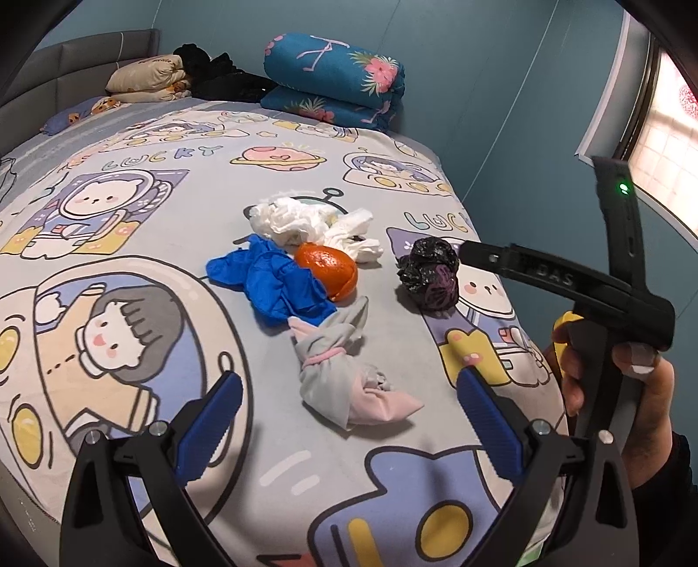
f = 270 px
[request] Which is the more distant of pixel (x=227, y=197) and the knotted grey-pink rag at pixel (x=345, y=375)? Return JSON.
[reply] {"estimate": "pixel (x=227, y=197)"}
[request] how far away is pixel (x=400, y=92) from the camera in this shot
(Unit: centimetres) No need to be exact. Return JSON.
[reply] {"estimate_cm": 113}
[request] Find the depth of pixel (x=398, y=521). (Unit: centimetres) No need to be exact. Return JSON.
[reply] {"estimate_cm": 11}
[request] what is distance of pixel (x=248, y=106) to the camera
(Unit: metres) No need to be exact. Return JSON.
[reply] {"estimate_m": 1.04}
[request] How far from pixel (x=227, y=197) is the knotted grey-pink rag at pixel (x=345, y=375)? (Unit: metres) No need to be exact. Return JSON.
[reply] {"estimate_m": 0.30}
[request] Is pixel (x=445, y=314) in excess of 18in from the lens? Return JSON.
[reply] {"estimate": false}
